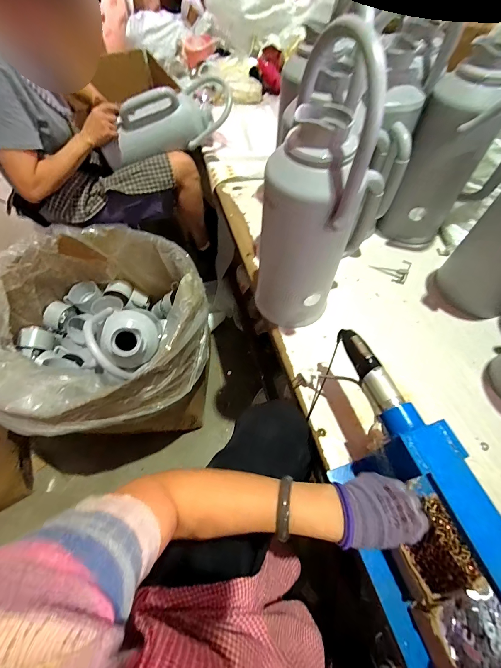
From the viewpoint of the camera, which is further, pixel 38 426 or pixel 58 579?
pixel 38 426

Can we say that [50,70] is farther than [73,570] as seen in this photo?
Yes

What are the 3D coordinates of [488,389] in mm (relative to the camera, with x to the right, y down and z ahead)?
(487, 114, 615)

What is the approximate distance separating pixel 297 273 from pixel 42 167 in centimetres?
80.7

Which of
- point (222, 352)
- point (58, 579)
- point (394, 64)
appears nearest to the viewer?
point (58, 579)

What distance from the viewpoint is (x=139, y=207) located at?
1.071m

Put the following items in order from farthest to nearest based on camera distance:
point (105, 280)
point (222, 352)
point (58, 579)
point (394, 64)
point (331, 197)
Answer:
1. point (222, 352)
2. point (105, 280)
3. point (394, 64)
4. point (331, 197)
5. point (58, 579)

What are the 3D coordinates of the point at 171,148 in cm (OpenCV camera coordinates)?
(-26.6, -62.1, 100.7)

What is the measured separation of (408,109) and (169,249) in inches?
27.20

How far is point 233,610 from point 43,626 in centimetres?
38.5

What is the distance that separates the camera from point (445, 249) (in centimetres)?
81.8

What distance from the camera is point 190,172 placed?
104.7cm

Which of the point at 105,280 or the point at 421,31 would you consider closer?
the point at 421,31

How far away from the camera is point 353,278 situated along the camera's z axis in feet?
2.509

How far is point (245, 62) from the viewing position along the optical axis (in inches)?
51.61

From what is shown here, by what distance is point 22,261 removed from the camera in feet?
3.179

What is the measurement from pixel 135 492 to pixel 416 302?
0.703 m

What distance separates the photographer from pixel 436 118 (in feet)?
2.023

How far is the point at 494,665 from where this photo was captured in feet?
1.216

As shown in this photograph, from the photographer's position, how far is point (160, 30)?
1508mm

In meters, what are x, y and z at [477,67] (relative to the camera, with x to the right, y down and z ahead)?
(0.438, -0.512, 0.578)

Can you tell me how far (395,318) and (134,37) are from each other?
1915 mm

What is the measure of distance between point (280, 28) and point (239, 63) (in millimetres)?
376
